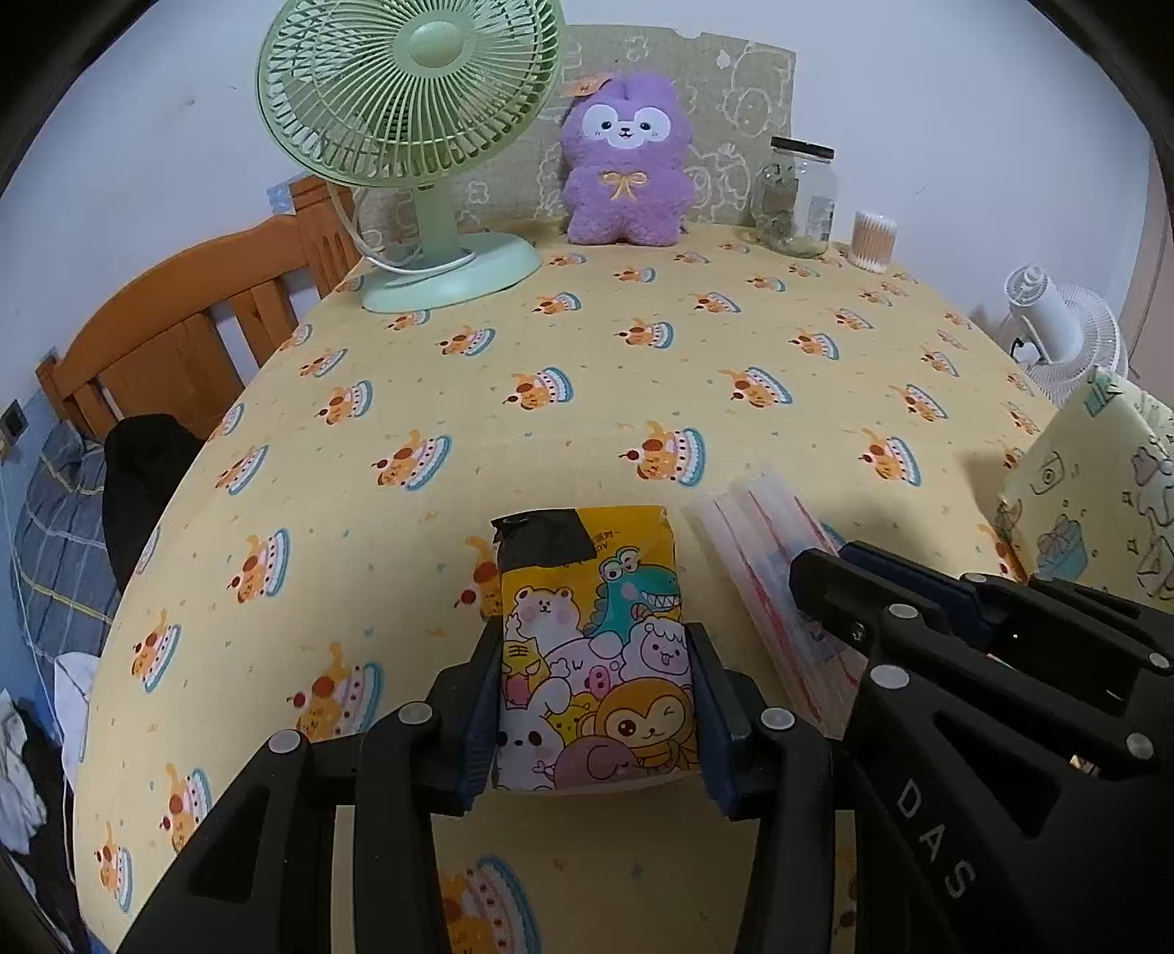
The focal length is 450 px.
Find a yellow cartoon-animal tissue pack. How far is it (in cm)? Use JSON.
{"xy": [587, 587], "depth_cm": 10.8}
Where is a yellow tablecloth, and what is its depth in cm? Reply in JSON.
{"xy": [513, 366], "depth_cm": 24.8}
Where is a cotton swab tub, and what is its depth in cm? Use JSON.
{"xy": [872, 239], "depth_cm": 38.2}
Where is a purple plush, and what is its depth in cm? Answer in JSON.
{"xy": [624, 166], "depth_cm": 34.8}
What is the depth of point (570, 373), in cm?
24.0
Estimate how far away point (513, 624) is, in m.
0.105
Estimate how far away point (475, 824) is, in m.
0.102
